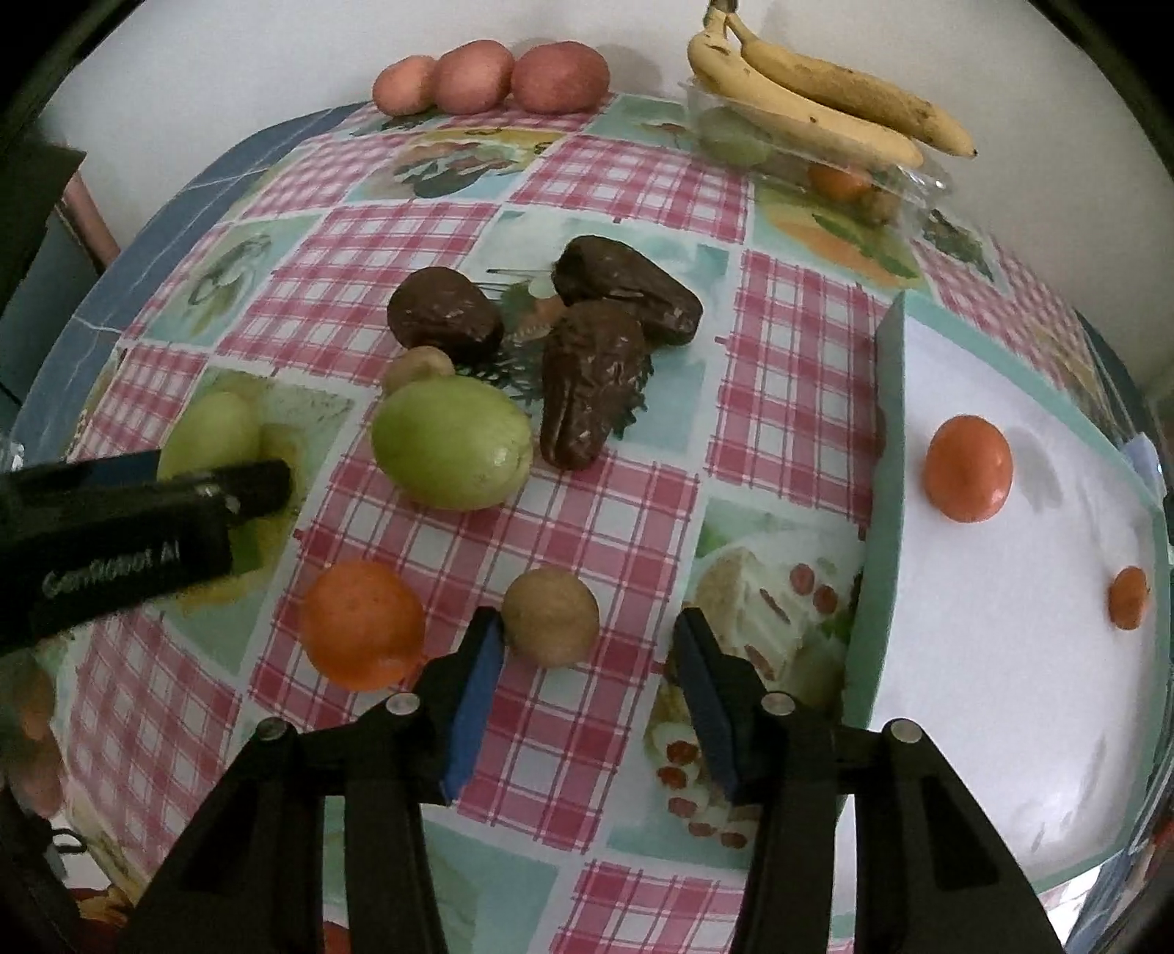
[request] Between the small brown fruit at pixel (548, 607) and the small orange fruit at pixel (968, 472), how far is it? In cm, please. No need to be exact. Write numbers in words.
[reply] Fourteen centimetres
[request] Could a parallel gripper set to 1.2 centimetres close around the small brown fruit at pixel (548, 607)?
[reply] Nope
